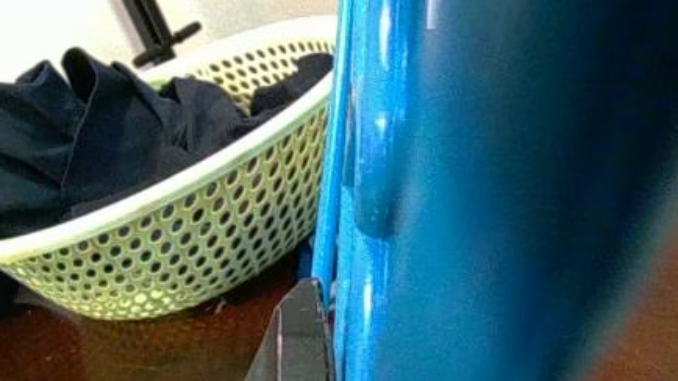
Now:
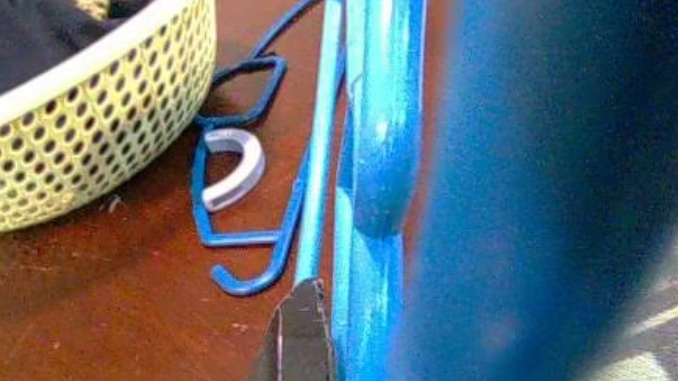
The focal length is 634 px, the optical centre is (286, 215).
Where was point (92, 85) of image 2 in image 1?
[230, 180]
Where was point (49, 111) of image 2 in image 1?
[188, 204]
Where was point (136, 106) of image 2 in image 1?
[271, 203]
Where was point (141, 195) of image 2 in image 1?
[267, 294]
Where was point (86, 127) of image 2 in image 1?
[221, 221]
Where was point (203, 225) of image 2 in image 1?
hidden
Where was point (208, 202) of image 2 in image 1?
hidden
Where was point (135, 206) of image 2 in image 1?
[260, 304]
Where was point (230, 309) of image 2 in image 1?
out of view
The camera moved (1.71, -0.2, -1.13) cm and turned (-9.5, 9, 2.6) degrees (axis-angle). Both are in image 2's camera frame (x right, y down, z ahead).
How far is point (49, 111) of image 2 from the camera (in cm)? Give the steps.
Match in image 1: (188, 204)
Lens distortion: small
With the camera's turn undone = (188, 204) rotated by (9.5, -9, -2.6) degrees = (77, 102)
Parallax in x = 77 - 49 = 28 px
Pixels from centre = 77 - 286 = -209 px
Depth = (focal length * move right - pixels from centre * move ahead) / parallax = (634 * 1.71 - (-209) * (-1.13)) / 28 = (1084.14 - 236.17) / 28 = 847.97 / 28 = 30.3 cm
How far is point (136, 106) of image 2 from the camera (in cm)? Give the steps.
Match in image 1: (271, 203)
Lens distortion: small
With the camera's turn undone = (271, 203) rotated by (9.5, -9, -2.6) degrees = (166, 98)
Parallax in x = 166 - 136 = 30 px
Pixels from centre = 166 - 286 = -120 px
Depth = (focal length * move right - pixels from centre * move ahead) / parallax = (634 * 1.71 - (-120) * (-1.13)) / 30 = (1084.14 - 135.6) / 30 = 948.54 / 30 = 31.6 cm
